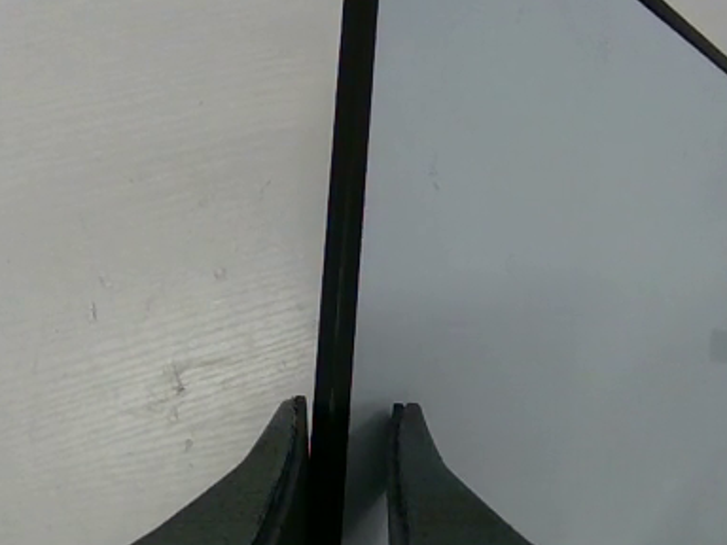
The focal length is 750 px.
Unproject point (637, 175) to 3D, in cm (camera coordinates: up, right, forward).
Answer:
(3.0, 8.6, 23.4)

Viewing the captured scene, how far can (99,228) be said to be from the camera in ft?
0.97

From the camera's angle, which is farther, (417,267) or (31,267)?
(31,267)

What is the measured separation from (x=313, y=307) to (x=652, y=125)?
13.9cm

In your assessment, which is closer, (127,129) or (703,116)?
(703,116)

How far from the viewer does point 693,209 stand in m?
0.26

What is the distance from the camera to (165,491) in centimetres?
28.1

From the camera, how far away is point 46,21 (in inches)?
12.12

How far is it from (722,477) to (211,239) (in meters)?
0.22

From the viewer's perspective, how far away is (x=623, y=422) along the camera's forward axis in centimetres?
22.0

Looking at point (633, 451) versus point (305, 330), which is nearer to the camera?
point (633, 451)

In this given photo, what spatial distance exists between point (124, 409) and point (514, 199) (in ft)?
0.58

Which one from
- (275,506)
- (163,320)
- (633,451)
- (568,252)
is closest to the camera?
(275,506)

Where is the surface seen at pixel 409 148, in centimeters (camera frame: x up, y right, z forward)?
(2.6, 1.0, 16.2)

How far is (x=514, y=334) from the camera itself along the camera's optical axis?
0.18 metres

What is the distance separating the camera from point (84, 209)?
0.30 m

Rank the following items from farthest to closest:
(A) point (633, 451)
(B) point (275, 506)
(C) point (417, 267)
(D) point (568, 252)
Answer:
(A) point (633, 451) → (D) point (568, 252) → (C) point (417, 267) → (B) point (275, 506)

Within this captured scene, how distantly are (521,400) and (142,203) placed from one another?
17.9 cm

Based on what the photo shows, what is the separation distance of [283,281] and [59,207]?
0.09 meters

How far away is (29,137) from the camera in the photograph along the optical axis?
0.985 feet

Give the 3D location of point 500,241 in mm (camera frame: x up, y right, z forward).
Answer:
(7, 34, 182)

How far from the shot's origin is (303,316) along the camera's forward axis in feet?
0.96

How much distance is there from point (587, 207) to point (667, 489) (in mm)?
102
